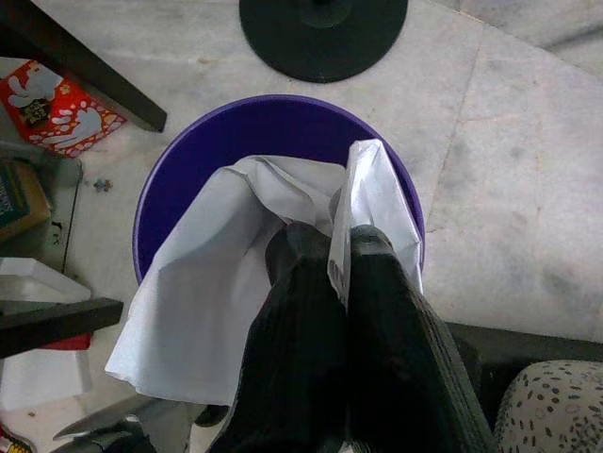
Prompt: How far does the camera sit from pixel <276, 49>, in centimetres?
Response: roughly 64.1 cm

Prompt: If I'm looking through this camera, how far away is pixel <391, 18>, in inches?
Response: roughly 24.6 in

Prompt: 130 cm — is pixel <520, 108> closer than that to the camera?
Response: yes

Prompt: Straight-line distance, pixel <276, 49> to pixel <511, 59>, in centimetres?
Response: roughly 38.8 cm

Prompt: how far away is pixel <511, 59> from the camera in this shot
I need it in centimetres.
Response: roughly 62.4 cm

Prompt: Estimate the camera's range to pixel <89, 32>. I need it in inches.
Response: roughly 26.8 in

